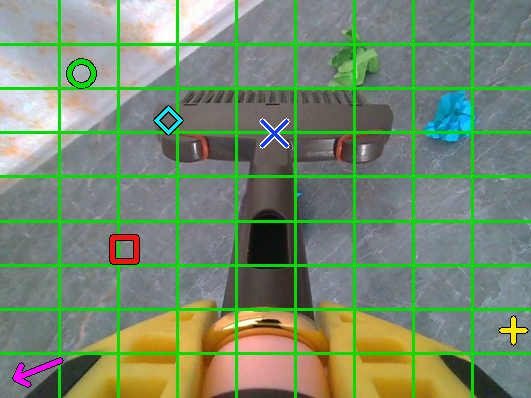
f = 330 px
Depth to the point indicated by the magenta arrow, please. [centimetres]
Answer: 42.6 centimetres
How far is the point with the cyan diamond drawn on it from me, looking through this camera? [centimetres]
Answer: 18.9 centimetres
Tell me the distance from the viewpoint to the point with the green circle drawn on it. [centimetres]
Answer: 45.1 centimetres
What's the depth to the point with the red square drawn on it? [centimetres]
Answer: 40.6 centimetres
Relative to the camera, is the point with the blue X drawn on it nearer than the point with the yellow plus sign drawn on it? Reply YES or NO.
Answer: YES
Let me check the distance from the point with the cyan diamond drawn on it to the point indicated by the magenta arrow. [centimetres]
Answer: 46.2 centimetres
